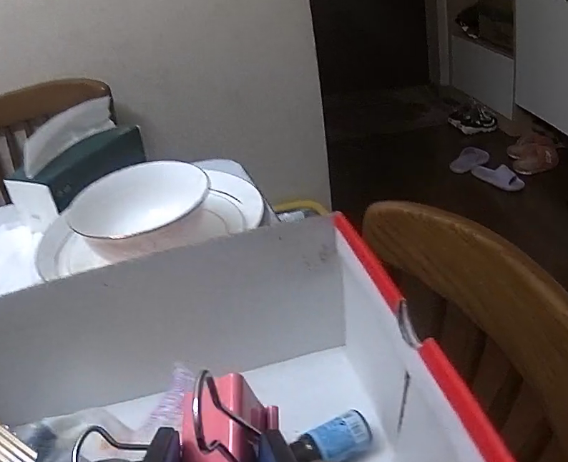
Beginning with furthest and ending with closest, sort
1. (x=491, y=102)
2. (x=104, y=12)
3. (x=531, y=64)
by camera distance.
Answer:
(x=491, y=102), (x=531, y=64), (x=104, y=12)

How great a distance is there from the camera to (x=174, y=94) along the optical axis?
4.159ft

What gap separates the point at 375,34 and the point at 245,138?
6.038 ft

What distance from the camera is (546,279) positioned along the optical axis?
0.36 metres

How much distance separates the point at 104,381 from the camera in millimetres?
329

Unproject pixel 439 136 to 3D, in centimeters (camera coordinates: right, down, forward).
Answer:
(75.4, -47.1, 249.5)

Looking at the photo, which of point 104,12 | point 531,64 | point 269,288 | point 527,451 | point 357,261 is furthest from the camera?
point 531,64

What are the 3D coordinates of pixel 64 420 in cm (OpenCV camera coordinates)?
(-15.1, 12.8, 33.0)

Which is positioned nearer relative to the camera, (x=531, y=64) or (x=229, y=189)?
(x=229, y=189)

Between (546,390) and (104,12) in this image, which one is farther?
(104,12)

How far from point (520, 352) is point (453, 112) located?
243.1 centimetres

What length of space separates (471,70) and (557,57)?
77.4 cm

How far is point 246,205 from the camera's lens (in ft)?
1.53

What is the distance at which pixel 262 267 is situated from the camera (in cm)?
32.2

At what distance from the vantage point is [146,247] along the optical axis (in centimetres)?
38.1

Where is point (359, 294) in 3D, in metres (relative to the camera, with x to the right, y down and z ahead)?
(0.043, 0.035, 0.302)

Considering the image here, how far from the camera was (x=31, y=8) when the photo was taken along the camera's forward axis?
1.07 metres

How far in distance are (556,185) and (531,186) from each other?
0.400 ft

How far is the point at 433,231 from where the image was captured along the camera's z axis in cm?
45.5

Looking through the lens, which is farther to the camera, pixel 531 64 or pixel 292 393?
pixel 531 64

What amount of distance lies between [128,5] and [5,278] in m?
0.86

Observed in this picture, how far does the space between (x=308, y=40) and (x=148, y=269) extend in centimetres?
110.7

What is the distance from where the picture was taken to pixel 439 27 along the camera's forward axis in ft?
9.24
